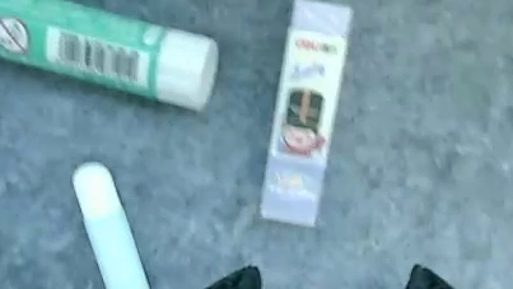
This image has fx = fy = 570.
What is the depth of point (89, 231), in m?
0.175
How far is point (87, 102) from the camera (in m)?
0.178
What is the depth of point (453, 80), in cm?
17.2
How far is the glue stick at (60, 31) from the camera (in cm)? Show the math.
Physical span ≈ 2.0 cm
Edge pixels: (50, 70), (68, 2)
Span in pixels = √((68 − 50)² + (70 − 2)²) = 70 px
Depth = focal length × physical span ÷ span in pixels = 570 × 2.0 ÷ 70 = 16.3 cm
